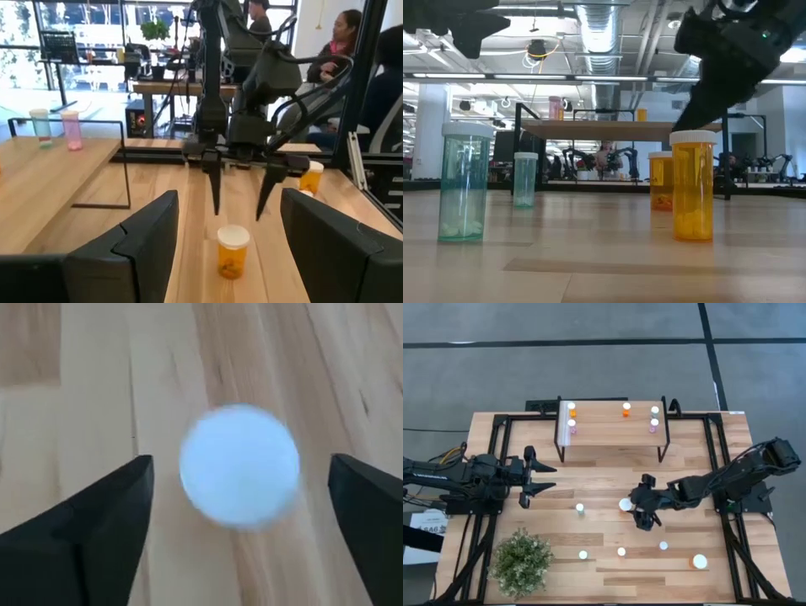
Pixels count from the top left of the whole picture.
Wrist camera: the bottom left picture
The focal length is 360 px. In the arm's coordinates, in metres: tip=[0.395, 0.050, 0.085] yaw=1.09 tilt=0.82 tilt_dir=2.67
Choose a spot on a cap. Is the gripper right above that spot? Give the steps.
Cap: pixel (240, 463)
Spot straight below the gripper: (240, 487)
Error right in the image ≈ 0.000 m
Error up in the image ≈ 0.009 m
Image right, in the arm's axes = (cos(yaw), sin(yaw)) = (cos(1.09), sin(1.09)) = (0.462, 0.887)
Image up, in the arm's axes = (-sin(yaw), cos(yaw)) = (-0.887, 0.462)
Move = error right * image right + error up * image up = 0.000 * (0.462, 0.887) + 0.009 * (-0.887, 0.462) = (-0.008, 0.004) m
New position = tip + move = (0.395, 0.050) + (-0.008, 0.004) = (0.387, 0.054) m
Distance to move = sqrt((-0.008)^2 + 0.004^2) = 0.009 m
Lined up (within 0.02 m)? 0.009 < 0.02, so yes
